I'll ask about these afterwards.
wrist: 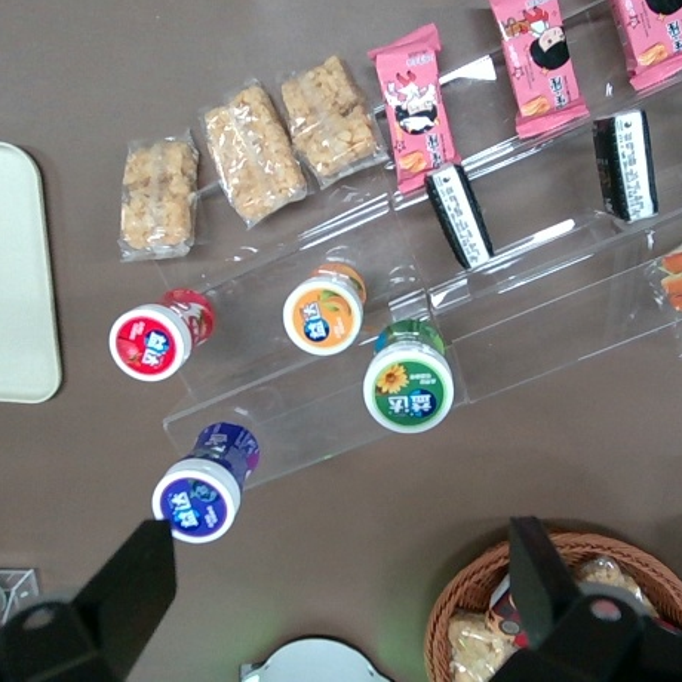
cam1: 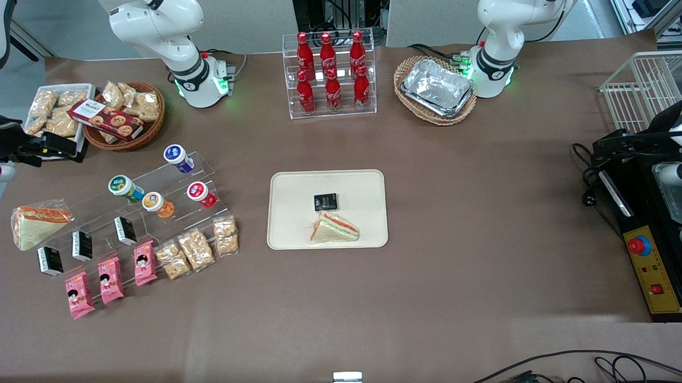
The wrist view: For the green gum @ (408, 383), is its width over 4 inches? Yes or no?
No.
